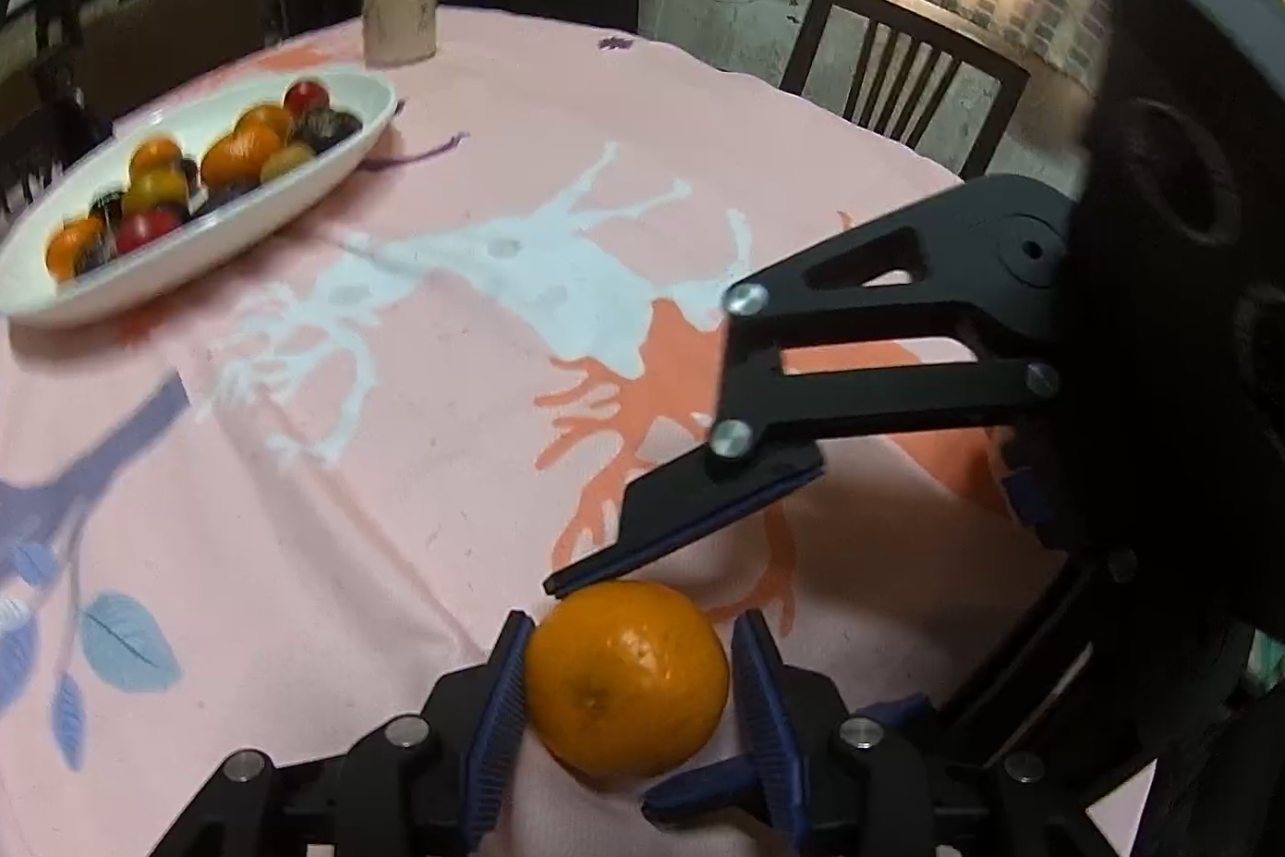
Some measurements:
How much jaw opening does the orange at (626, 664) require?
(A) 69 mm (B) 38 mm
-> (B) 38 mm
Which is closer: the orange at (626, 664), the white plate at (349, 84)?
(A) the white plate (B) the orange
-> (B) the orange
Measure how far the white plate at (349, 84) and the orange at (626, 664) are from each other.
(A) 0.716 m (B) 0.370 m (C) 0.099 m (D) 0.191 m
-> (B) 0.370 m
